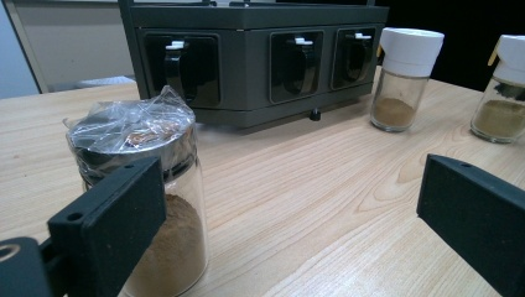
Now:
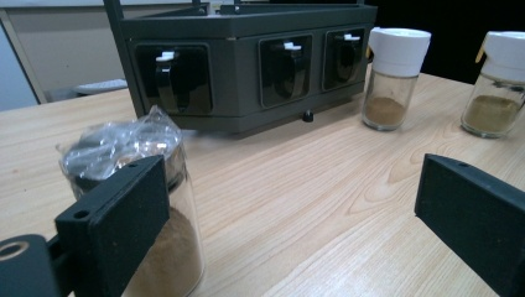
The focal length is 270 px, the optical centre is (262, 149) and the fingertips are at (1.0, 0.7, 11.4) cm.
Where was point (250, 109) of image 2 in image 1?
[258, 104]
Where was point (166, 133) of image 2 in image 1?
[178, 113]
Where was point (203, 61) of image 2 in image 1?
[213, 51]
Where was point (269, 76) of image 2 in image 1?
[278, 70]
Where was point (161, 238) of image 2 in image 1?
[166, 226]
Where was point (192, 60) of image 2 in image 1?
[202, 50]
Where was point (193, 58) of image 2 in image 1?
[203, 49]
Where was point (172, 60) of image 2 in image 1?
[182, 49]
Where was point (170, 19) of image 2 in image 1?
[181, 7]
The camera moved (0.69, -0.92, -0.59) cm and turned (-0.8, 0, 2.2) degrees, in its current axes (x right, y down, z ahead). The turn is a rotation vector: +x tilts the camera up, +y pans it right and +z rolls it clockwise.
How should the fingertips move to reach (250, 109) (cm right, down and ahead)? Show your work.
Same point in image 1: (258, 104)
Lens distortion: small
Corrected for the turn = (258, 104) rotated by (0.8, 0, -2.2) degrees = (256, 100)
Parallax in y = 100 - 109 = -9 px, too small to triangulate
Depth ~ 29.9 cm
Right of the camera = (x - centre x) * depth / focal length = (250 - 262) * 29.9 / 270 = -1.3 cm
Down from the camera = (y - centre y) * depth / focal length = (109 - 149) * 29.9 / 270 = -4.4 cm
Offset = (right, down, depth) - fingertips = (-1.3, -4.4, 29.9) - (1.0, 0.7, 11.4) = (-2.3, -5.1, 18.5) cm
If I closed now, would that point be between the fingertips? no
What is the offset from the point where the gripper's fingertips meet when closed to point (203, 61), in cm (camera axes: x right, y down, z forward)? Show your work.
Same point in image 1: (213, 51)
Lens distortion: small
Corrected for the turn = (213, 51) rotated by (0.8, 0, -2.2) degrees = (209, 49)
Parallax in y = 49 - 61 = -12 px
Pixels from centre = 49 - 149 = -100 px
Depth = (focal length * move down - pixels from centre * move ahead) / parallax = (270 * (-0.92) - (-100) * (-0.59)) / (-12) = (-248.4 - 59) / (-12) = -307.4 / (-12) = 25.6 cm
Right of the camera = (x - centre x) * depth / focal length = (203 - 262) * 25.6 / 270 = -5.6 cm
Down from the camera = (y - centre y) * depth / focal length = (61 - 149) * 25.6 / 270 = -8.3 cm
Offset = (right, down, depth) - fingertips = (-5.6, -8.3, 25.6) - (1.0, 0.7, 11.4) = (-6.6, -9.0, 14.2) cm
If I closed now, would that point be between the fingertips? no
